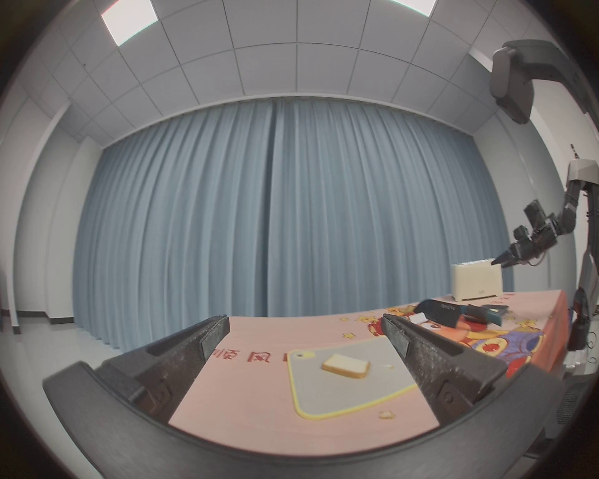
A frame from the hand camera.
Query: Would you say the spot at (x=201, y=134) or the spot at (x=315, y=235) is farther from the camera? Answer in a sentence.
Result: From the camera's viewpoint, the farther of the spot at (x=201, y=134) and the spot at (x=315, y=235) is the spot at (x=201, y=134).
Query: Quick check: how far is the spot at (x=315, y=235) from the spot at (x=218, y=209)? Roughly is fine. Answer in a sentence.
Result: The Euclidean distance from the spot at (x=315, y=235) to the spot at (x=218, y=209) measures 32 inches.
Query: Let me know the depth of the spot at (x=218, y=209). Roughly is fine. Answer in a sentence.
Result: Measured from the camera, the spot at (x=218, y=209) is 48 inches away.
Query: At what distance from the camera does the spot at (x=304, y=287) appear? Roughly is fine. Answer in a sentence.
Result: The z-distance from the camera to the spot at (x=304, y=287) is 44 inches.
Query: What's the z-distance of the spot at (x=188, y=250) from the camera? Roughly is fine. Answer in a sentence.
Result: By my estimate, the spot at (x=188, y=250) is 45 inches from the camera.
